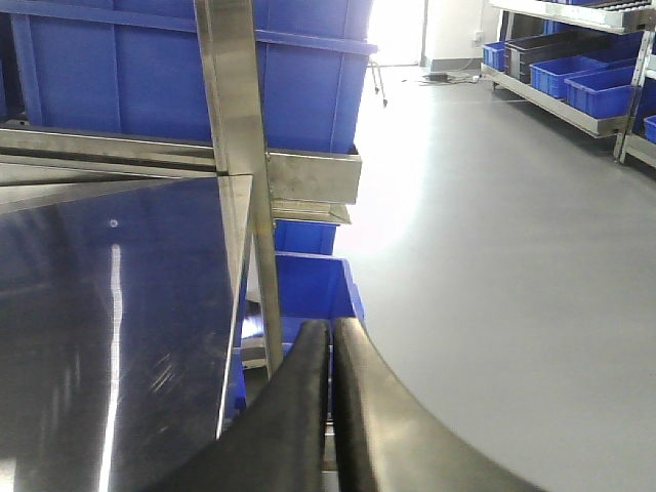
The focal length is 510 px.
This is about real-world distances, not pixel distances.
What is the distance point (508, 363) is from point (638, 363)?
14.20 inches

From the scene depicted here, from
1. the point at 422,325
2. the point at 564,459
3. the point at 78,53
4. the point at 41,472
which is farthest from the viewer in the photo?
the point at 422,325

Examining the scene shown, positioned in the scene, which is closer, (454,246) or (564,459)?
(564,459)

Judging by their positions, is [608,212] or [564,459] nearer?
[564,459]

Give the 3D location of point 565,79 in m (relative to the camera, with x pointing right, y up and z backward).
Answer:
(1.447, 0.911, -3.108)

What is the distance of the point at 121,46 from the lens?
662 millimetres

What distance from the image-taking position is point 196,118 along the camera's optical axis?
0.711 metres

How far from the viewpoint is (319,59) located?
0.696 metres

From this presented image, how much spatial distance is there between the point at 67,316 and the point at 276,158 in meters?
0.383

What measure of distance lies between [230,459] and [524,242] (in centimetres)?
217.5

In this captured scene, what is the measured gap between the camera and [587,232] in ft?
7.029

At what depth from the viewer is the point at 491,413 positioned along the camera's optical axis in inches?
51.24

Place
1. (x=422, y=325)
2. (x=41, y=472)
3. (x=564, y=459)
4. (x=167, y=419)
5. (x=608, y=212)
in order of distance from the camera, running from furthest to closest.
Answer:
(x=608, y=212) → (x=422, y=325) → (x=564, y=459) → (x=167, y=419) → (x=41, y=472)

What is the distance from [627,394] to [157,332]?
1.386m

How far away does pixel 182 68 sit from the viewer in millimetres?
679

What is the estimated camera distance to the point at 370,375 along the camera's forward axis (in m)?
0.089

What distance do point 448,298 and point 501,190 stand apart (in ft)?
3.372

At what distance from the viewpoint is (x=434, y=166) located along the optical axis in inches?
112.64

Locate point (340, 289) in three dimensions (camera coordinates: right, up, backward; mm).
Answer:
(34, -150, -1257)

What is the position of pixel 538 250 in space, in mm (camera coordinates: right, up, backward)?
(837, -85, -2019)

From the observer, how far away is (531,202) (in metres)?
2.415

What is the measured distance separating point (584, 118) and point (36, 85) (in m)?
2.987

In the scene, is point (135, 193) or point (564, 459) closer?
point (135, 193)
